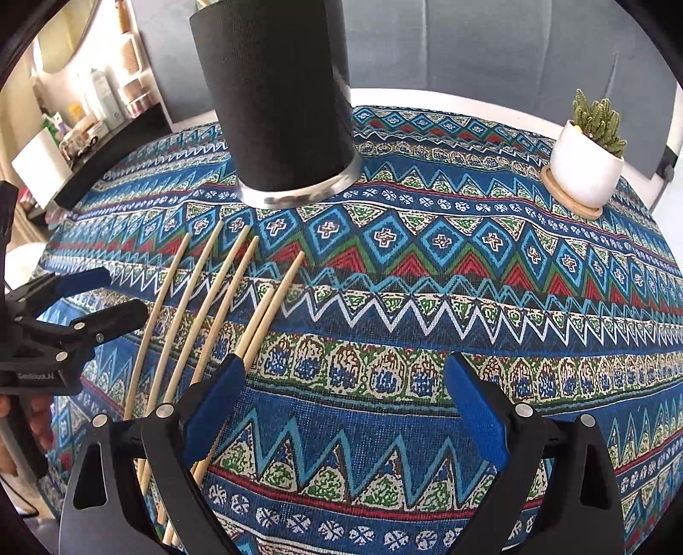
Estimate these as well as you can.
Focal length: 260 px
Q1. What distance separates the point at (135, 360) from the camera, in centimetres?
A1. Around 12.9 centimetres.

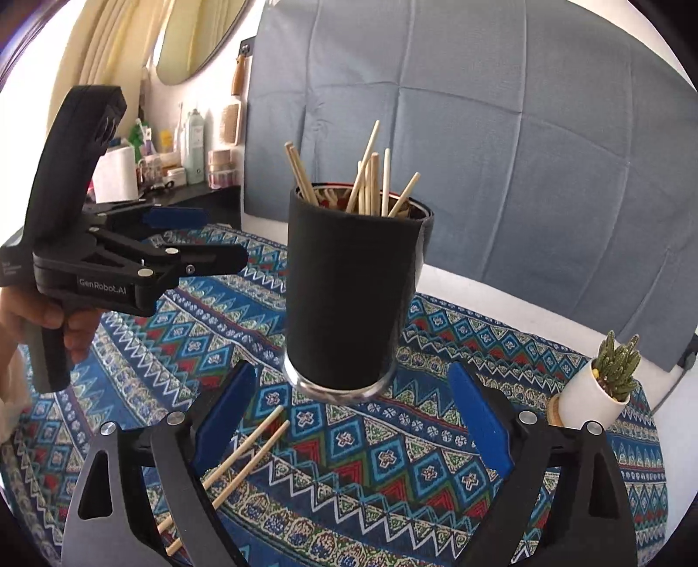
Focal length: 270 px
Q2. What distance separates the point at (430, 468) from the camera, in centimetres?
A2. Around 17.4 centimetres.

